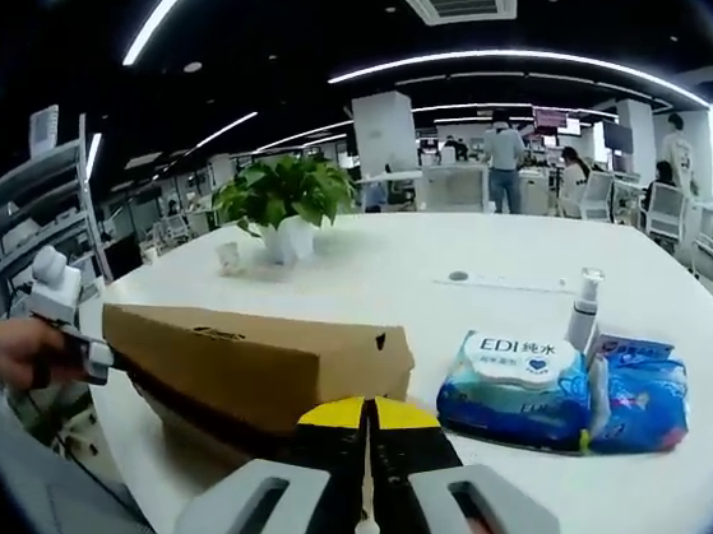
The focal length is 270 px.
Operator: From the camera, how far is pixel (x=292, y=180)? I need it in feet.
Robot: 2.1 ft
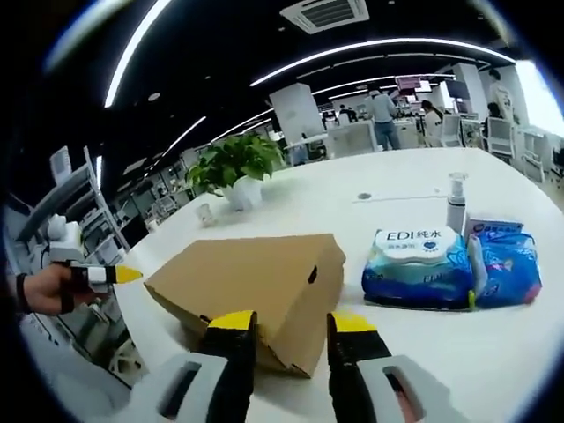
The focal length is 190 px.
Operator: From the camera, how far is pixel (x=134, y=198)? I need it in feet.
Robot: 13.7 ft
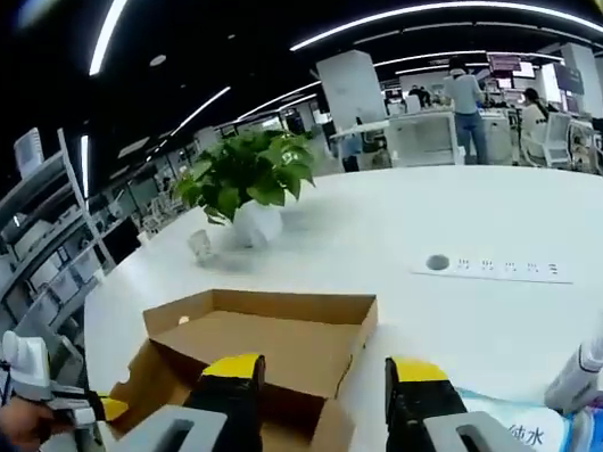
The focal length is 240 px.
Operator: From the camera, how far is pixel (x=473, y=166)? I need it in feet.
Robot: 2.2 ft
